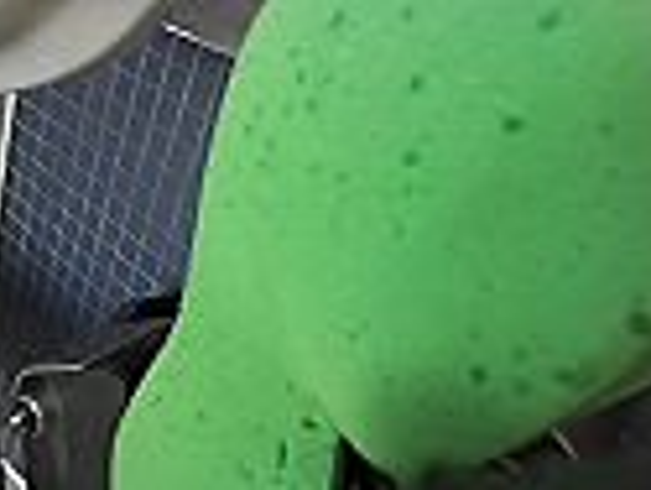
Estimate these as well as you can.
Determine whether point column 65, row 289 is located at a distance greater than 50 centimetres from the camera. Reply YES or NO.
YES

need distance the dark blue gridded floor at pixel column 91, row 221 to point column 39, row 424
About 46 centimetres, straight-line.

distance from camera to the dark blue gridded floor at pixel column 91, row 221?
Roughly 89 centimetres.

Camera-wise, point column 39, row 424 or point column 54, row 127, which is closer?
Point column 39, row 424 is closest.

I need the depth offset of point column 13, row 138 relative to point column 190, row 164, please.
It's 20 centimetres deeper.

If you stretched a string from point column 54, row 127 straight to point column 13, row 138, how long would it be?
They're about 15 centimetres apart.

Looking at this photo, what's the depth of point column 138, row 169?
Estimated at 81 centimetres.

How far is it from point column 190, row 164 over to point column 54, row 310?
Close to 56 centimetres.

